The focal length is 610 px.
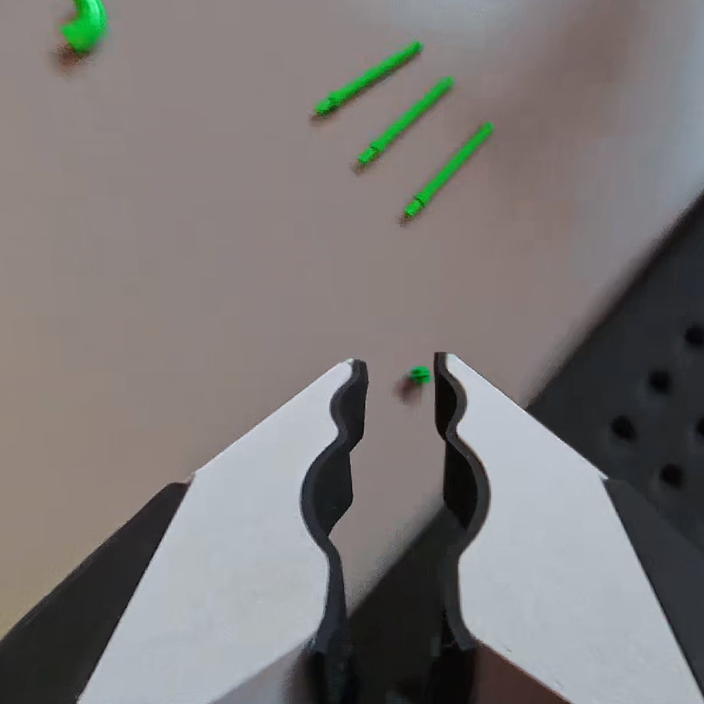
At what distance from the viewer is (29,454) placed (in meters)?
0.199

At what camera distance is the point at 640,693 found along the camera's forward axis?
2.31 inches

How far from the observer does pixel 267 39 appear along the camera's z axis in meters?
0.235

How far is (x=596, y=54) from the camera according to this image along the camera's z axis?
0.805 feet

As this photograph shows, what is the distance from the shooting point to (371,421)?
8.24 inches

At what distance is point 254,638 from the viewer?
6.9 centimetres

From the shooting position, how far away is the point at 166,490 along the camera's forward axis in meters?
0.095

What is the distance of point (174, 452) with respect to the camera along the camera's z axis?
0.202 meters
